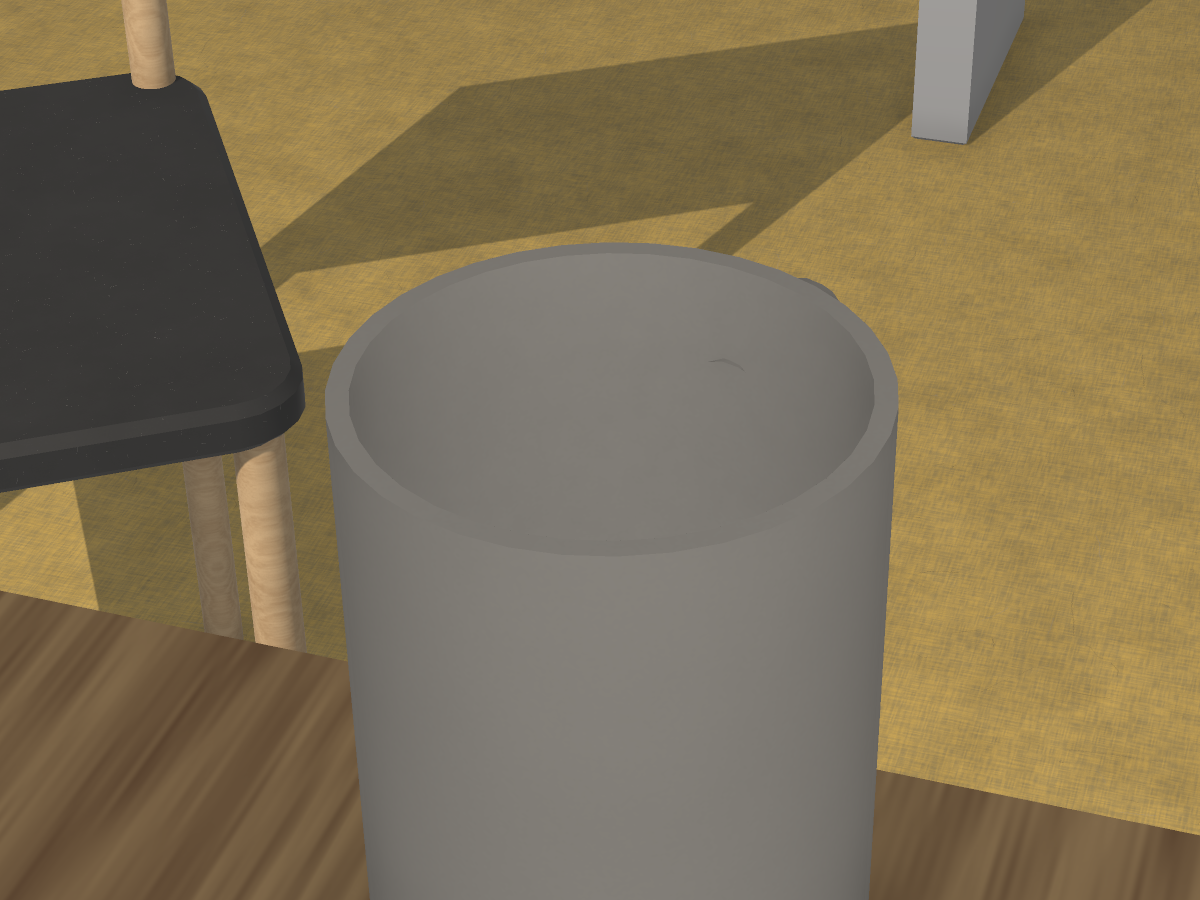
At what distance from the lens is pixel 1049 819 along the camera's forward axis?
39.7cm

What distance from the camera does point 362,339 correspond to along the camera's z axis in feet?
1.086

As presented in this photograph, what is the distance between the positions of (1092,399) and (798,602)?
188.3 centimetres

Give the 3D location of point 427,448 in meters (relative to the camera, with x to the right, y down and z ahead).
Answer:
(-0.024, 0.000, 0.352)

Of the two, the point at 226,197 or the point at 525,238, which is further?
the point at 525,238

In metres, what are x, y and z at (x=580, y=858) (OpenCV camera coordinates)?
(-0.002, 0.051, 0.319)

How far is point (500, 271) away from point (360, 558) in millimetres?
52

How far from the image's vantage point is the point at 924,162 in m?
2.498

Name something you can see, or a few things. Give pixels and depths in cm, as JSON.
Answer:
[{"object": "mug", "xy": [625, 651], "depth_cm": 29.9}]

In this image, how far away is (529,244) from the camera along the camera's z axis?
237.7 centimetres

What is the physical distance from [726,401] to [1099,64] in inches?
94.53

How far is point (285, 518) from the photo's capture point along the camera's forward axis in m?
1.373

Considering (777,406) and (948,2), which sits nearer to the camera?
(777,406)

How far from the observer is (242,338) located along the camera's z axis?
1.374m

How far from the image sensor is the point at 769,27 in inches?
108.57

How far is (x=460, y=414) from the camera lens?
0.354m

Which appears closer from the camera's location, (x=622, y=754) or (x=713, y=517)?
(x=622, y=754)

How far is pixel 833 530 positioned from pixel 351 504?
0.059 meters
